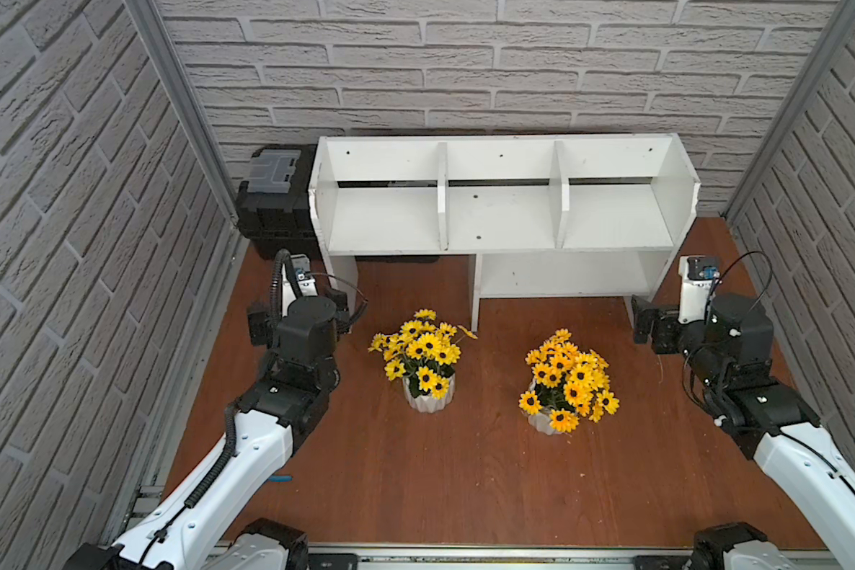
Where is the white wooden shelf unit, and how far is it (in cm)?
(541, 213), 89.4 cm
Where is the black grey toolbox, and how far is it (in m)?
(273, 206), 1.026 m
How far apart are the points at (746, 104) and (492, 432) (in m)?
0.817
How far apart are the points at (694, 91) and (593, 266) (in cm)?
41.4
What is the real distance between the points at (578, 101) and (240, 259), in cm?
79.6
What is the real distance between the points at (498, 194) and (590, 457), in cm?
47.4
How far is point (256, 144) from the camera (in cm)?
114.0
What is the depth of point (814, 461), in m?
0.509
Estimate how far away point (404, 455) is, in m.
0.878
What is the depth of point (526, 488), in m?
0.850
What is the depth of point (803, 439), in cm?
53.0
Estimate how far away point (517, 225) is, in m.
0.912
